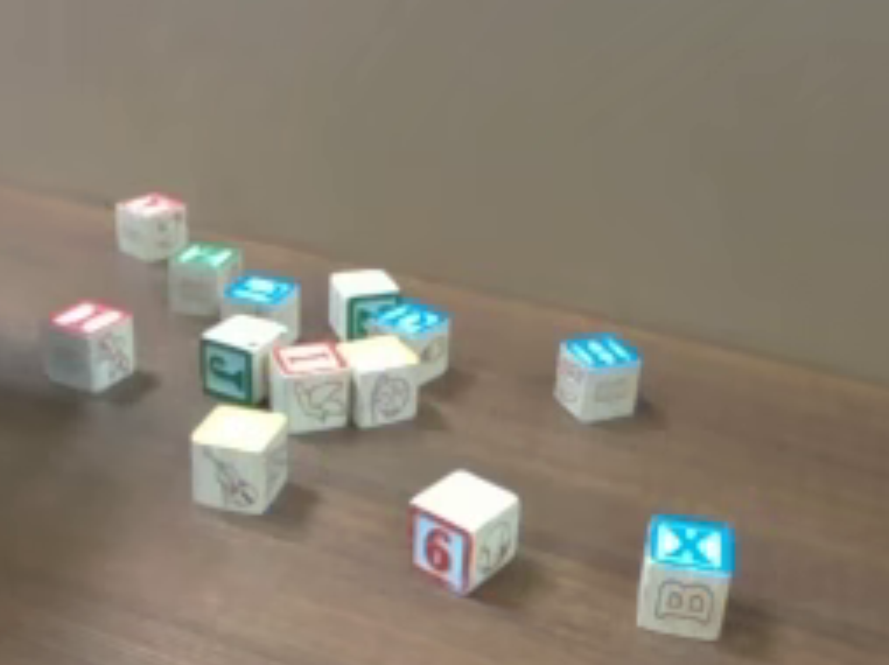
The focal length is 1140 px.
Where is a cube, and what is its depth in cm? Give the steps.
Position in the image: (463, 509)
Opposite edges: (411, 505), (511, 555)
Size in the image = sqrt((511 - 411)**2 + (555 - 505)**2) = 112 px
Real size ~ 4.1 cm
Distance = focal length * real size / size in the image = 1140 * 4.1 / 112 = 41.7 cm
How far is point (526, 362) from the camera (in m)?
0.599
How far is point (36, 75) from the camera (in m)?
0.732
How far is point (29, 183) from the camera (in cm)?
76.6
